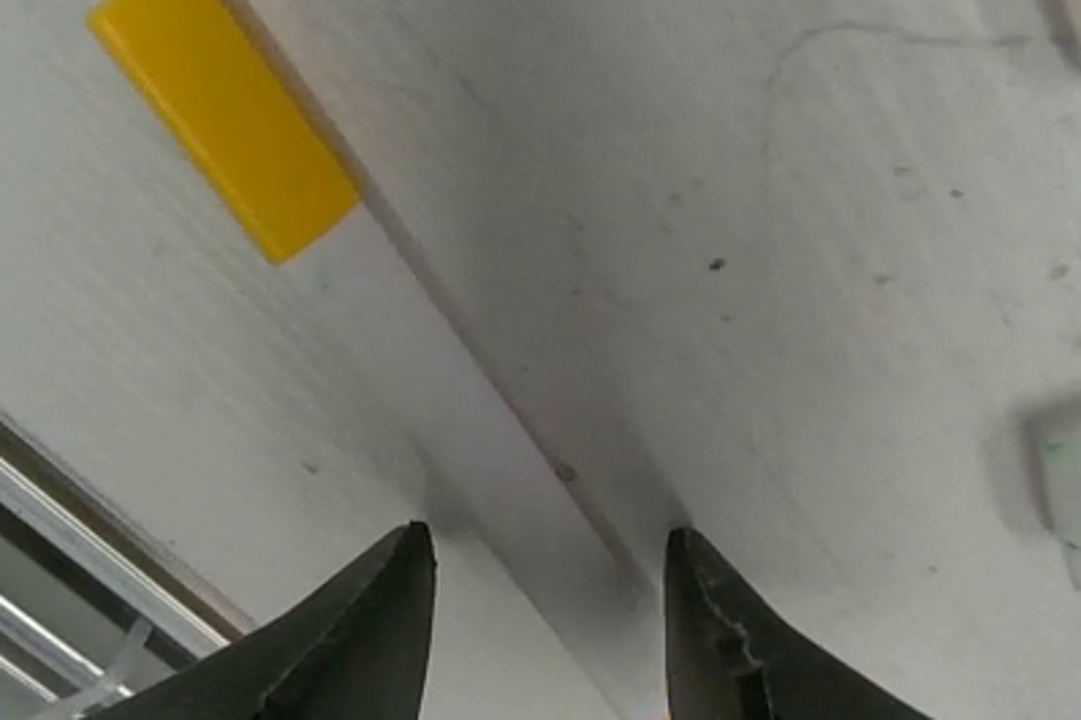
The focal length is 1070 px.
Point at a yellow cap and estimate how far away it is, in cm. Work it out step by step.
Position in the image: (169, 28)
Opposite edges: (180, 142), (273, 71)
Size in pixels = √((273 - 180)² + (142 - 71)²) = 117 px
Physical size ≈ 1.2 cm
Distance from the camera = focal length · physical size / size in pixels = 1070 · 1.2 / 117 = 11.0 cm
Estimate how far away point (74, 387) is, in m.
0.151
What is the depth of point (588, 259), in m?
0.122
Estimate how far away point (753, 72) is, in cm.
10.5
